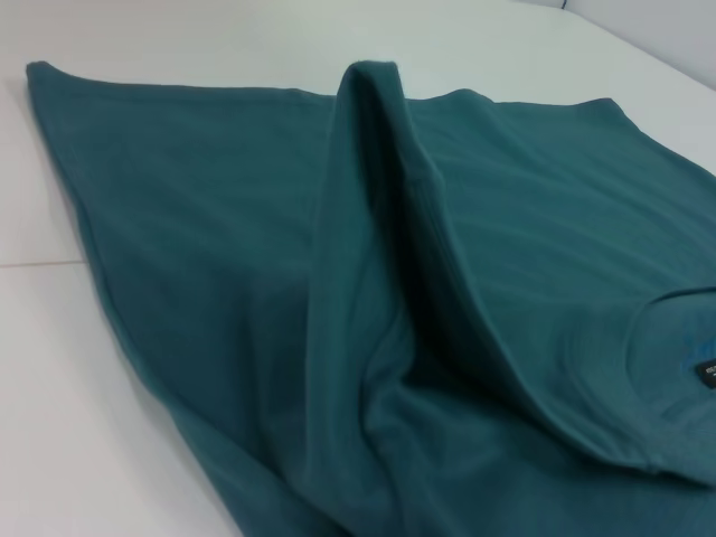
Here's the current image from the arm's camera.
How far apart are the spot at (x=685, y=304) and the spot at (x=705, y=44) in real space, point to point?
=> 664 mm.
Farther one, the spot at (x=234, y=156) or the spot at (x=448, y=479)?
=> The spot at (x=234, y=156).
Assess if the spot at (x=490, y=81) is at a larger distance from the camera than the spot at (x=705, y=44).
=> Nope.
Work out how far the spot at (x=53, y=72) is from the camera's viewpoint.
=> 428 mm.
